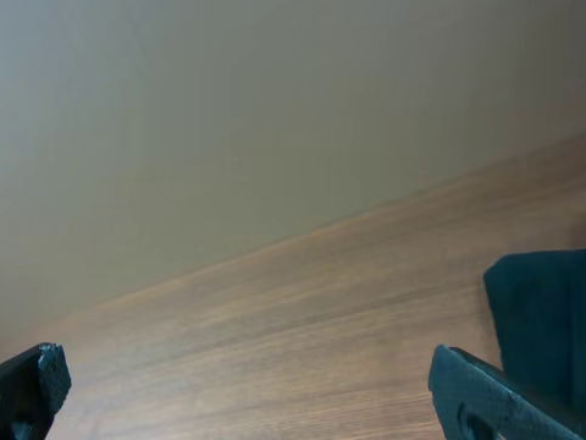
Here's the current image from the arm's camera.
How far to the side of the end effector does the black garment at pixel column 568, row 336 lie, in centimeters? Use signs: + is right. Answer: +20.7
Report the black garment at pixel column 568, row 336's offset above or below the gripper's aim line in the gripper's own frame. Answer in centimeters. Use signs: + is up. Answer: -10.4
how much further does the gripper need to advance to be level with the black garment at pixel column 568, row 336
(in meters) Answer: 0.130
